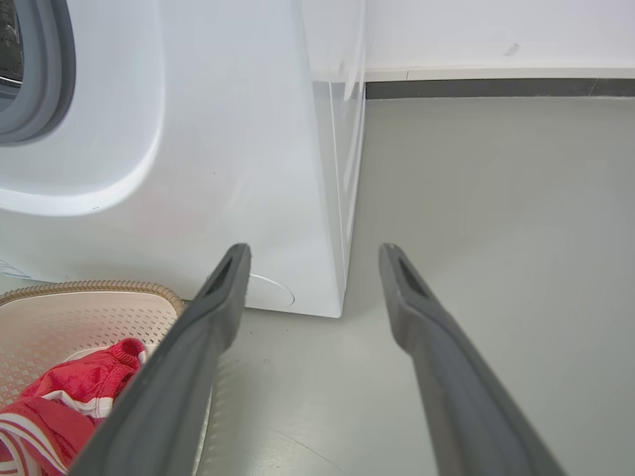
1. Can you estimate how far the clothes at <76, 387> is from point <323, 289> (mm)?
My estimate is 331 mm.
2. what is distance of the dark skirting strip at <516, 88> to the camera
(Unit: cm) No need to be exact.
Depth: 73 cm.
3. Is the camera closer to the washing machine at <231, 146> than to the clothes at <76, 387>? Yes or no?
yes
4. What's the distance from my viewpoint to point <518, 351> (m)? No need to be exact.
Looks like 0.43 m.
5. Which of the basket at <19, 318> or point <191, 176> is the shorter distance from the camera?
Going with point <191, 176>.
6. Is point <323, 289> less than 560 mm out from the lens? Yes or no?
yes
